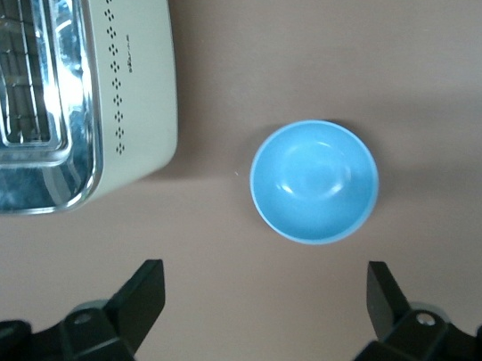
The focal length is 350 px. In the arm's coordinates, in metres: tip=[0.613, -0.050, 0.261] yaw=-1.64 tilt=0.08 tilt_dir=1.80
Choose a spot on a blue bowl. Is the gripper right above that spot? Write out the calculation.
Blue bowl: pixel (314, 177)
Going straight down, the gripper lands at: (293, 181)
Offset right in the picture: about 0.025 m
Offset up in the picture: about 0.004 m
Picture right, in the arm's axes = (cos(yaw), sin(yaw)) = (cos(-1.64), sin(-1.64)) = (-0.069, -0.998)
Picture up, in the arm's axes = (-sin(yaw), cos(yaw)) = (0.998, -0.069)
Move = offset right * picture right + offset up * picture up = 0.025 * (-0.069, -0.998) + 0.004 * (0.998, -0.069) = (0.002, -0.025) m
New position = tip + move = (0.613, -0.050) + (0.002, -0.025) = (0.615, -0.075) m
Length of the move = sqrt(0.002^2 + (-0.025)^2) = 0.025 m
Lined up (within 0.02 m)? 0.025 >= 0.02, so no
